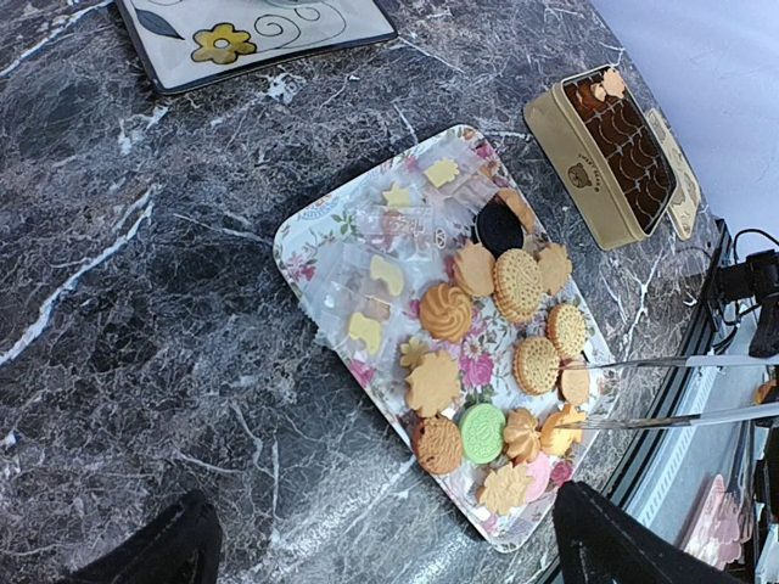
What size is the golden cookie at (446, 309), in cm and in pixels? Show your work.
Physical span ≈ 3.8 cm
Edge pixels: (446, 284), (446, 340)
Span in the image = 340 - 284 = 56 px
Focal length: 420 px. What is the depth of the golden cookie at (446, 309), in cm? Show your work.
Depth = focal length · physical span / span in the image = 420 · 3.8 / 56 = 28.5 cm
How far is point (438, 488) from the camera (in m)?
0.27
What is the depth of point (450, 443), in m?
0.26
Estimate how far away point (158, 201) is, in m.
0.22
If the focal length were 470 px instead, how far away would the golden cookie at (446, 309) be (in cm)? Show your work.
Depth = focal length · physical span / span in the image = 470 · 3.8 / 56 = 31.9 cm
